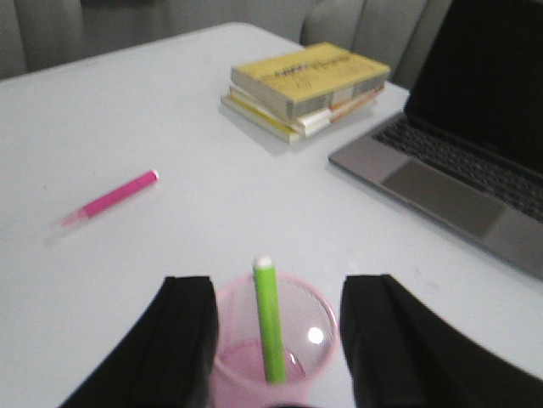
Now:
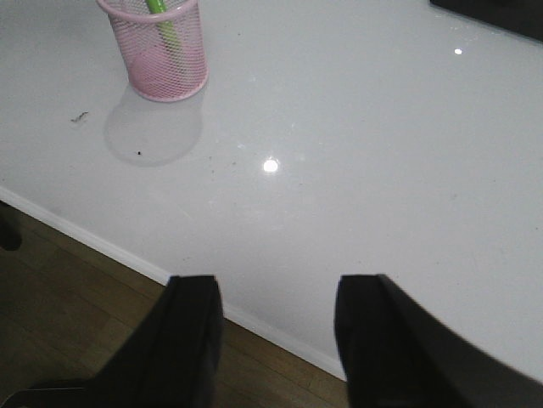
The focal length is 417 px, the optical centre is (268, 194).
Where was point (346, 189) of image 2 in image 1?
out of view
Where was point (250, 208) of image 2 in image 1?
out of view
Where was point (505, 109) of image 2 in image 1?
out of view
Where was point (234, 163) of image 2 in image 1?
out of view
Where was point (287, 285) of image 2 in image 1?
out of view
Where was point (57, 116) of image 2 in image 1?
out of view
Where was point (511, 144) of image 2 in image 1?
out of view
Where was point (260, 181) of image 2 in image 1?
out of view
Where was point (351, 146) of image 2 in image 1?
out of view
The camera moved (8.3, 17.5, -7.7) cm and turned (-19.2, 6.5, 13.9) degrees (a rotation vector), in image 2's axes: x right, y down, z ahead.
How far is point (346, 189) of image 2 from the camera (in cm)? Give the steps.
Match in image 1: out of view, so can't triangulate
Estimated depth ~ 37.8 cm
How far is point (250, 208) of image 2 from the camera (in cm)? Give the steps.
Match in image 1: out of view, so can't triangulate
Estimated depth ~ 36.6 cm
